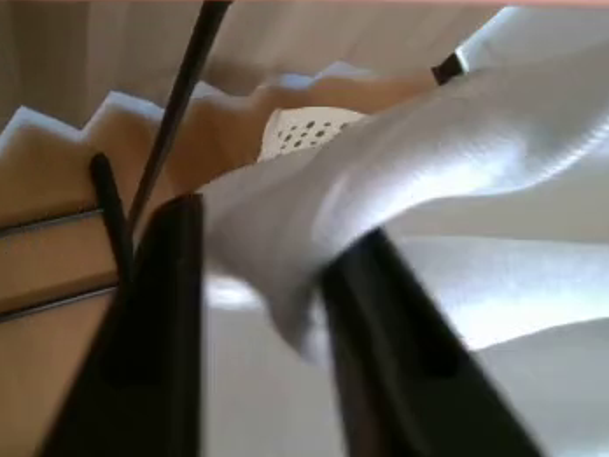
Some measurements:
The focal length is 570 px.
From the viewpoint of this photo, the spot at (273, 39) is 116.4cm away.
The spot at (4, 382) lies at roughly 93.1cm from the camera.
In this image, the depth of the spot at (125, 212) is roughly 113.2cm.
From the viewpoint of this photo, the spot at (112, 139) is 118.7cm away.
From the camera's viewpoint, the farther of the spot at (181, 175) and the spot at (18, 202) is the spot at (181, 175).
